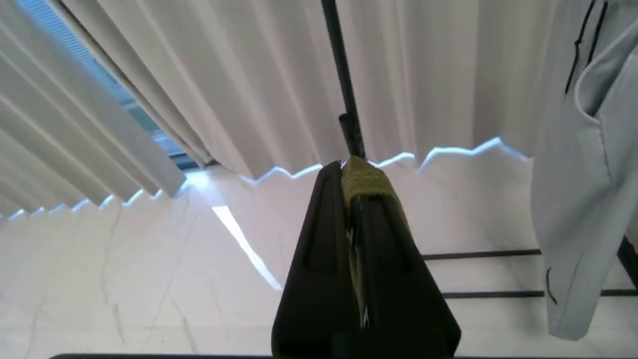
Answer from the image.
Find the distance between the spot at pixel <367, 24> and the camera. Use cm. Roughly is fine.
109 centimetres.
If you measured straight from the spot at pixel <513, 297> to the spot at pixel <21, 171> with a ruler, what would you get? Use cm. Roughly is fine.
241 centimetres.
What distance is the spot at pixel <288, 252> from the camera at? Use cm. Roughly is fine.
133 centimetres.
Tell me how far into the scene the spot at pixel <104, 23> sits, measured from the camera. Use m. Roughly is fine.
1.21 metres.
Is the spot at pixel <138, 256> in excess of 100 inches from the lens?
No.
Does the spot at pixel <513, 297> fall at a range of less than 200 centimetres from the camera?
Yes.
